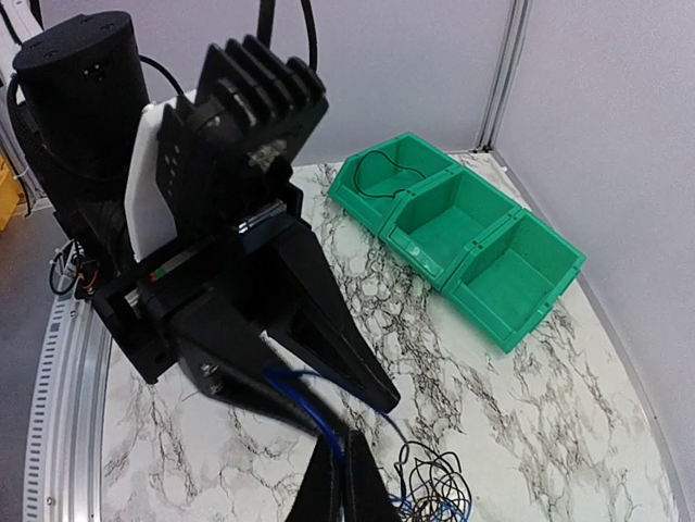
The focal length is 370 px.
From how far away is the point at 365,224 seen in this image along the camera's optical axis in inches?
21.59

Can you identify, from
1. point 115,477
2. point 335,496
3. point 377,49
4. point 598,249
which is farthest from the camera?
point 377,49

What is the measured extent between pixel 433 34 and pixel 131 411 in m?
0.76

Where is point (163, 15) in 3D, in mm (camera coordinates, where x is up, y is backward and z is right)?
(397, -479, -287)

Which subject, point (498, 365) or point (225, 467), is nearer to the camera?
point (225, 467)

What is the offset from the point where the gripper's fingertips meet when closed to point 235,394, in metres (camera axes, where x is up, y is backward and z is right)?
(-0.003, -0.047, -0.043)

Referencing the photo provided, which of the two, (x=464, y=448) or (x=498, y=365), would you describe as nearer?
(x=464, y=448)

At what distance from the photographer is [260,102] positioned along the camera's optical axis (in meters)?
0.07

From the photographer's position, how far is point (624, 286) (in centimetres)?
44.7

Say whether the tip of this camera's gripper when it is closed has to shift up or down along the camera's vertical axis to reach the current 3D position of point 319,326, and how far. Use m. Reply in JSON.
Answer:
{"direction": "up", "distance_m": 0.026}

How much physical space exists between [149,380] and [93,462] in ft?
1.11

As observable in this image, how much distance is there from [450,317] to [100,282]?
1.675 feet

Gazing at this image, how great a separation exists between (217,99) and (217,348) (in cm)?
8.0

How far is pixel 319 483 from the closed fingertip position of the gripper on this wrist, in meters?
0.03

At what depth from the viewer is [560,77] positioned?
511mm

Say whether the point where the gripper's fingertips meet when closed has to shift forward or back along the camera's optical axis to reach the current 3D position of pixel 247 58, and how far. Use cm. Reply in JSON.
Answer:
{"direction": "back", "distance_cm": 1.9}

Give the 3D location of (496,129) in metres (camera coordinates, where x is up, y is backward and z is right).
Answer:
(0.281, -0.741, 0.347)

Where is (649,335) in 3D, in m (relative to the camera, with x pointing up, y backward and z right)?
(-0.109, -0.397, 0.443)

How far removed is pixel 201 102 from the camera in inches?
2.99

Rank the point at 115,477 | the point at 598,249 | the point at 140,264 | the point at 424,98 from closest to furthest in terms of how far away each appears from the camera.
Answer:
the point at 140,264 < the point at 115,477 < the point at 598,249 < the point at 424,98

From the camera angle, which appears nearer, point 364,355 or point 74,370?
point 364,355

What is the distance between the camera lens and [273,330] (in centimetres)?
15.2

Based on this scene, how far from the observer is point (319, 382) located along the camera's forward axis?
16.54 inches

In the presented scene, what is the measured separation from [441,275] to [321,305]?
359 millimetres

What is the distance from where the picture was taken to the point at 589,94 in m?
0.46

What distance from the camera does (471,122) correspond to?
752mm

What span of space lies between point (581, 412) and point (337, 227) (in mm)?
445
